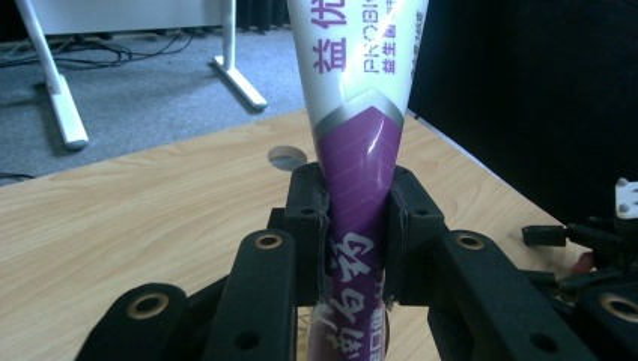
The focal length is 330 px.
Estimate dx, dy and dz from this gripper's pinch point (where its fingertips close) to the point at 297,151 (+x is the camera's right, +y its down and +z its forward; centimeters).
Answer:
(-3.9, -4.1, 31.7)

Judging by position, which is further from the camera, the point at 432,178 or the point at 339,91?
the point at 432,178

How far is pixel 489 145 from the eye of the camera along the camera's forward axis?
124.8 centimetres

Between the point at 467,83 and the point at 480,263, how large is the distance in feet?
4.467

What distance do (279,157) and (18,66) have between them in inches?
66.73

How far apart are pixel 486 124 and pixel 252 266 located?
135.7 centimetres

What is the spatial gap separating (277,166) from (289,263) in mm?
340

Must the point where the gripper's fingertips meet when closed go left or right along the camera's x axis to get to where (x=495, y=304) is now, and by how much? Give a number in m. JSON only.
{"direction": "right", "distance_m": 0.020}

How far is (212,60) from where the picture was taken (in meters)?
1.800

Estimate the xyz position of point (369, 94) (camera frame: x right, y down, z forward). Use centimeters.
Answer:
(1.2, -2.2, 8.1)

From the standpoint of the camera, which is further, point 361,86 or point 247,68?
point 247,68

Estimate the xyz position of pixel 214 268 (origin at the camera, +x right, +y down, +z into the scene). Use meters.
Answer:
(-0.093, 0.078, 0.289)

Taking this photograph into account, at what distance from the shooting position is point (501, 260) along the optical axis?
0.217 feet

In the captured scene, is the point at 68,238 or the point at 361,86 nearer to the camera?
the point at 361,86

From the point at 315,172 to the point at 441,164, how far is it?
413mm

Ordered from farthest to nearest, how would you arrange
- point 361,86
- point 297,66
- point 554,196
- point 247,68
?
1. point 297,66
2. point 247,68
3. point 554,196
4. point 361,86

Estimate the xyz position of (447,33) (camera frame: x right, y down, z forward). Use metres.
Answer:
(0.498, -0.571, 1.260)

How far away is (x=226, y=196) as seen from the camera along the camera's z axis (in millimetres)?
351

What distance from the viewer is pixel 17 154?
1095 mm

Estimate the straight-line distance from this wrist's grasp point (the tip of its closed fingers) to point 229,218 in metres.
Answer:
0.243

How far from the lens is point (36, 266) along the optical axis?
0.261 m

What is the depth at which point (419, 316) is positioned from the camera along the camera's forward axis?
29.2 centimetres

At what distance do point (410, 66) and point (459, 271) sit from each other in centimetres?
5.1

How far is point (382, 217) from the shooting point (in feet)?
0.288

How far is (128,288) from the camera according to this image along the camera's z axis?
26.2 centimetres

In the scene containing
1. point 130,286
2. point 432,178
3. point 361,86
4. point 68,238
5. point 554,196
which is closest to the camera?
point 361,86

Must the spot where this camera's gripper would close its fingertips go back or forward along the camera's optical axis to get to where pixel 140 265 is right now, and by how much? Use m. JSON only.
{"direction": "forward", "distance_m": 0.166}
